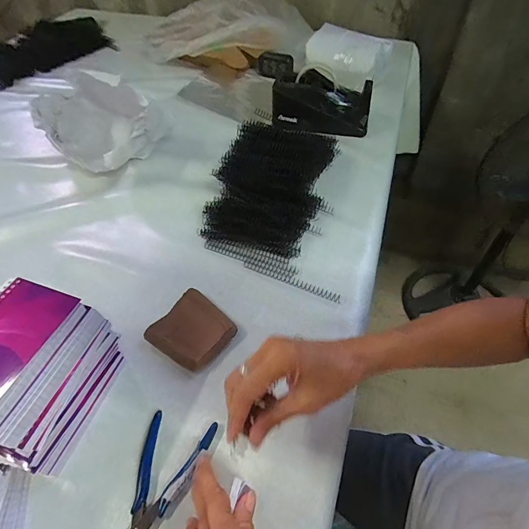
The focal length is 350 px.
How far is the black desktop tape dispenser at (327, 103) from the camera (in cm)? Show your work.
Edge pixels: (272, 96), (369, 109)
True size ≈ 20.0 cm
Apparent size = sqrt((369 - 272)^2 + (109 - 96)^2) = 98 px
Depth = focal length * true size / apparent size = 350 * 20.0 / 98 = 71.4 cm
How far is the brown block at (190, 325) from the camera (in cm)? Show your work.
Edge pixels: (215, 304), (167, 356)
True size ≈ 8.9 cm
Apparent size = sqrt((215 - 167)^2 + (356 - 304)^2) = 71 px
Depth = focal length * true size / apparent size = 350 * 8.9 / 71 = 43.9 cm
